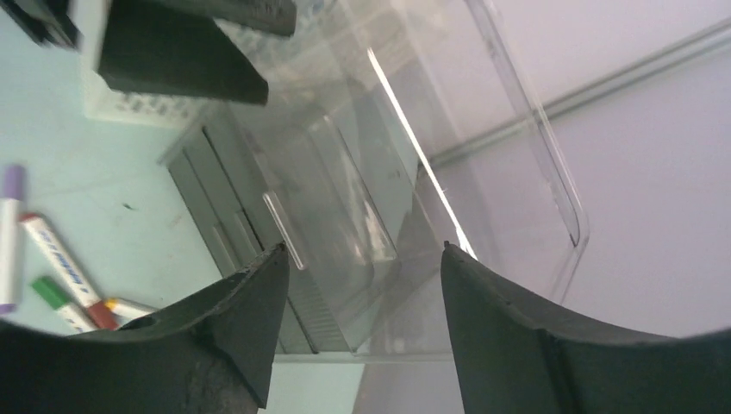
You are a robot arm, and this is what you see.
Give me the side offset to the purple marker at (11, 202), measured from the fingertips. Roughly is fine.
Left 29 cm.
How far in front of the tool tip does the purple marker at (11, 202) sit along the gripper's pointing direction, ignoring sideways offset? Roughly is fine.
11 cm.
